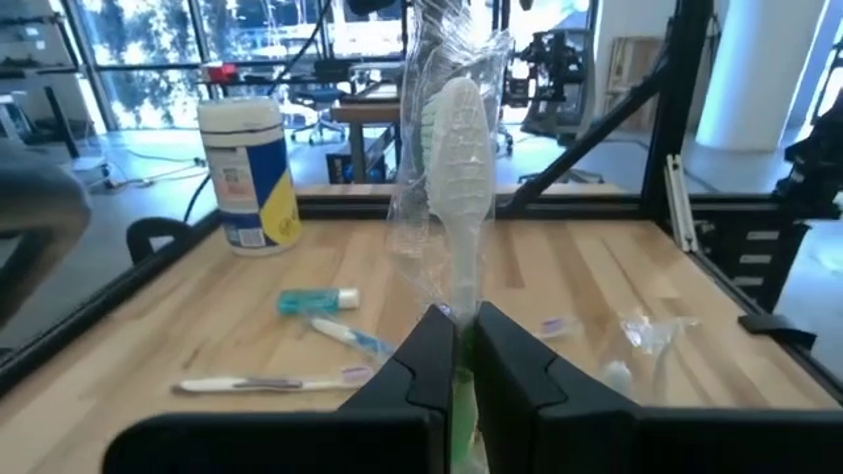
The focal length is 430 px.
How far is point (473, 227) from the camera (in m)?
0.10
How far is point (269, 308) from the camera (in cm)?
49.5
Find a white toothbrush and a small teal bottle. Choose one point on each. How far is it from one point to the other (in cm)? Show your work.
White toothbrush: at (457, 157), depth: about 9.7 cm
Small teal bottle: at (326, 300), depth: about 47.9 cm
Gap in the image plane: about 14.6 cm
Depth gap = 47.9 - 9.7 = 38.2 cm
Straight-line distance = sqrt(gap in the image plane^2 + depth gap^2) = sqrt(14.6^2 + 38.2^2) = 40.9 cm
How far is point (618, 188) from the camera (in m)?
0.80
